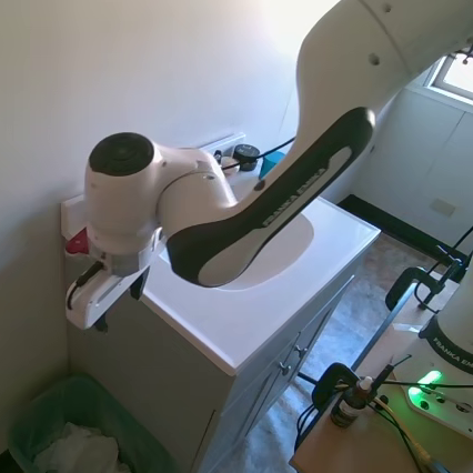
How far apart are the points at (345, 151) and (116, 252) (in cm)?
28.9
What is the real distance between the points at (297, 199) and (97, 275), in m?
0.273
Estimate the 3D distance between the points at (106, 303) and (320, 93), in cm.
37.9
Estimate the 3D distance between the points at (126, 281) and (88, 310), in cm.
8.1
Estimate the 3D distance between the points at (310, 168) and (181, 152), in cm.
15.3
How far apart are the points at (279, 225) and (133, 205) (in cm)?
16.3
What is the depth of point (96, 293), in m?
0.574
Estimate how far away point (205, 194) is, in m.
0.498
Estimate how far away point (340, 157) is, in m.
0.448
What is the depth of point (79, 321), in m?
0.609
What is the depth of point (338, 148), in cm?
43.6
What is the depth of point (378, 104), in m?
0.445
